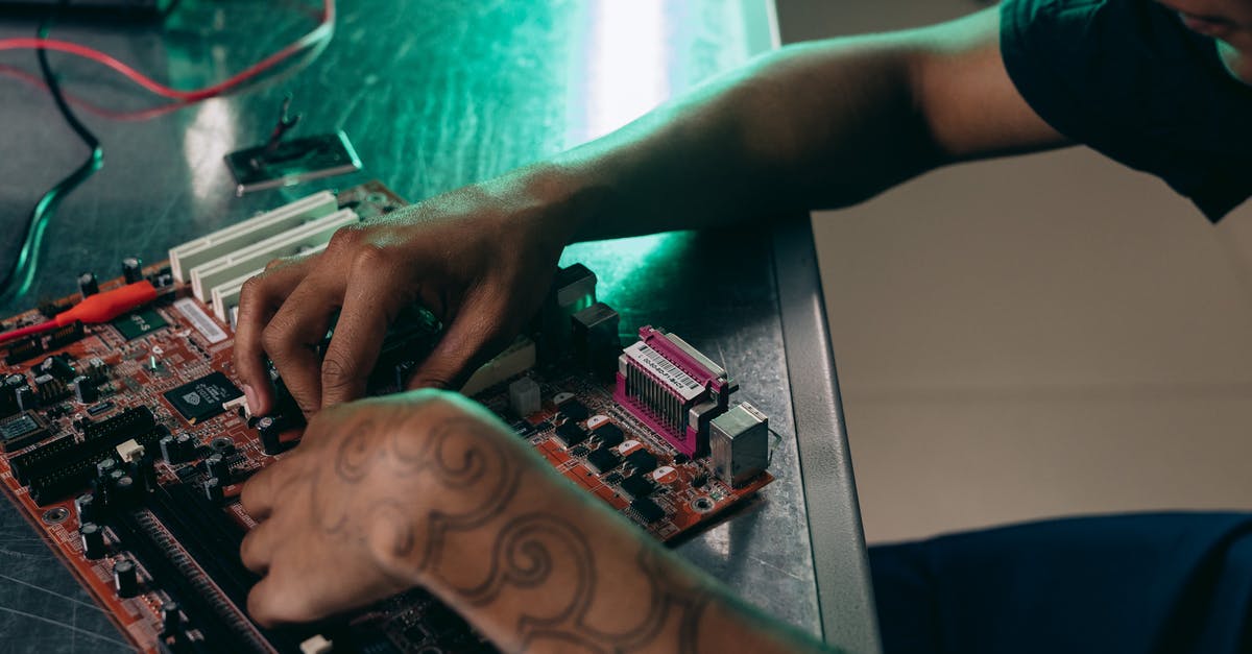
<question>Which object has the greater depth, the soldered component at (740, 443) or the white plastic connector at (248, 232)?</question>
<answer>the white plastic connector</answer>
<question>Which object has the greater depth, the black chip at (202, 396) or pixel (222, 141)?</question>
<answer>pixel (222, 141)</answer>
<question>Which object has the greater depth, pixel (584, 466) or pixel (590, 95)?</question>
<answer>pixel (590, 95)</answer>
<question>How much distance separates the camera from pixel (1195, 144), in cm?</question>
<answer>roughly 86.4 centimeters</answer>
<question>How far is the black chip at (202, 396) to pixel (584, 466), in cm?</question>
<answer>roughly 15.4 centimeters</answer>
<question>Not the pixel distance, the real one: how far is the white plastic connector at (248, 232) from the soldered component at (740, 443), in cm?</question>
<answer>roughly 25.4 centimeters</answer>
